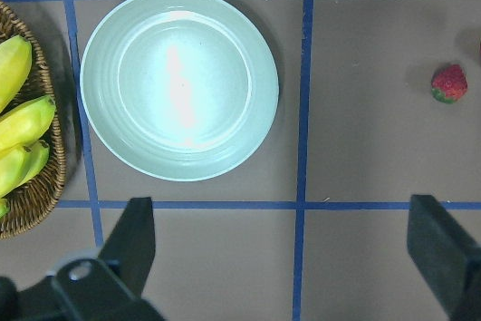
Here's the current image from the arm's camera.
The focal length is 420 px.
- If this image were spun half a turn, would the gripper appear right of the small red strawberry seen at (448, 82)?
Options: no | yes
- yes
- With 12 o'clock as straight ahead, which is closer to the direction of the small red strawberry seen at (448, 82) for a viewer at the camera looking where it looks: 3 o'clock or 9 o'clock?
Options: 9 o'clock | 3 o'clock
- 3 o'clock
